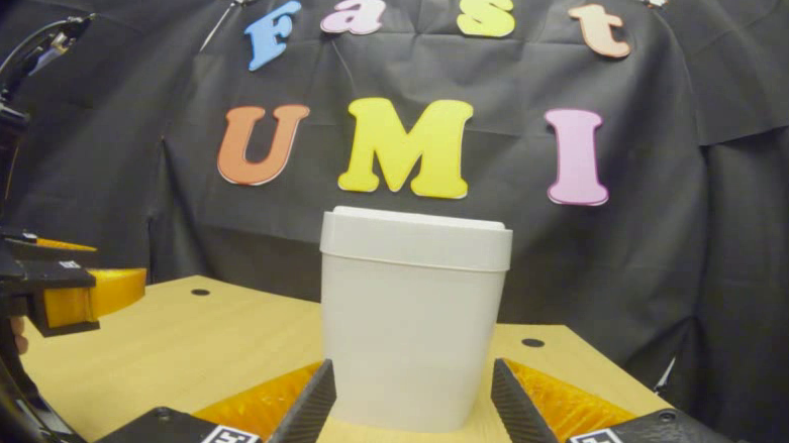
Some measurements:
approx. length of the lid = 0.181 m
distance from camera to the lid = 0.293 m
